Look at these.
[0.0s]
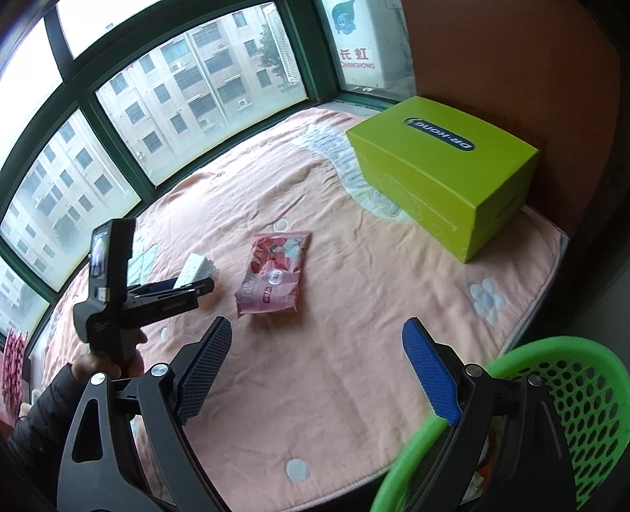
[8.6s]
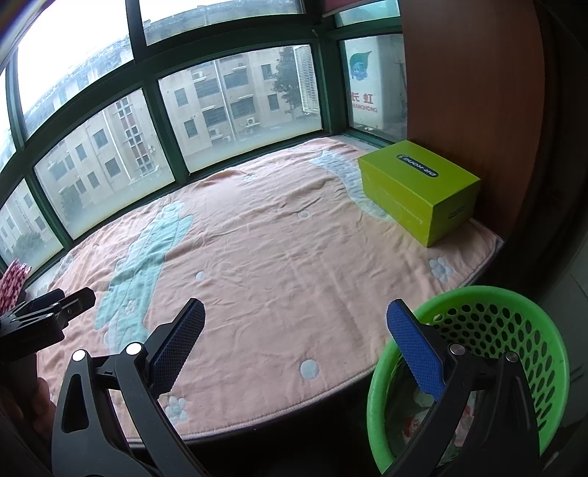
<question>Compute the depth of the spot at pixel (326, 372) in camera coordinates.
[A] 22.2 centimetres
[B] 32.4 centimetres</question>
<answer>[A] 22.2 centimetres</answer>
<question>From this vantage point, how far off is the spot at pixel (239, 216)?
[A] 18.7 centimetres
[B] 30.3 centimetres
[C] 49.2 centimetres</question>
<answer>[C] 49.2 centimetres</answer>
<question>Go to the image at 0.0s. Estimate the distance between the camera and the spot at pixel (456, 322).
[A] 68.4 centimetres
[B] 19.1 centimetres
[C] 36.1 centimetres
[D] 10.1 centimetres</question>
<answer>[B] 19.1 centimetres</answer>
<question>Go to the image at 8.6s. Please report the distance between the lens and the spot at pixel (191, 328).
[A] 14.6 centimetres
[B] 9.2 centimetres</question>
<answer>[B] 9.2 centimetres</answer>
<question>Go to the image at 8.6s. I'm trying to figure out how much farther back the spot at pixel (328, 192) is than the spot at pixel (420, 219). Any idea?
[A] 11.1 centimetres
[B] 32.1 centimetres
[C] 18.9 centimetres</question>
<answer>[C] 18.9 centimetres</answer>
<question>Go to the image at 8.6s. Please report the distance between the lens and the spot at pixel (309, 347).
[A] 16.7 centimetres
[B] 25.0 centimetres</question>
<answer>[B] 25.0 centimetres</answer>
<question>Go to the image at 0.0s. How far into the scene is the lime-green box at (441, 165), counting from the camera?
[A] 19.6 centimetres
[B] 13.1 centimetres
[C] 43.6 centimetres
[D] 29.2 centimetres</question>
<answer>[A] 19.6 centimetres</answer>
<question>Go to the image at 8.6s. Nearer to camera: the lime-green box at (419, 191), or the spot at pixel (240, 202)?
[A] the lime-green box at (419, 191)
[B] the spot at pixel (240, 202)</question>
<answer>[A] the lime-green box at (419, 191)</answer>
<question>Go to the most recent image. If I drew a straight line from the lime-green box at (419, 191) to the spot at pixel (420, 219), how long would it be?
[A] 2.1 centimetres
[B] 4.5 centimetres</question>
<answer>[B] 4.5 centimetres</answer>
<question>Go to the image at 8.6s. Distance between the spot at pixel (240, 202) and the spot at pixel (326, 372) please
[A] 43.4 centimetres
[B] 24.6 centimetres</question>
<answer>[A] 43.4 centimetres</answer>
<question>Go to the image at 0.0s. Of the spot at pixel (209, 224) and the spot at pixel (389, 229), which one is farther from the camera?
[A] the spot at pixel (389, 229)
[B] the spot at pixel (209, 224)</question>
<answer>[B] the spot at pixel (209, 224)</answer>
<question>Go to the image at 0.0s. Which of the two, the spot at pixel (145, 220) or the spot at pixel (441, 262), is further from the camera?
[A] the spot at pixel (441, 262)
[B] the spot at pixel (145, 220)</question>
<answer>[B] the spot at pixel (145, 220)</answer>
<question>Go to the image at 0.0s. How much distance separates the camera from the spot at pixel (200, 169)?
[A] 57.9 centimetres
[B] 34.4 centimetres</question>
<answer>[A] 57.9 centimetres</answer>
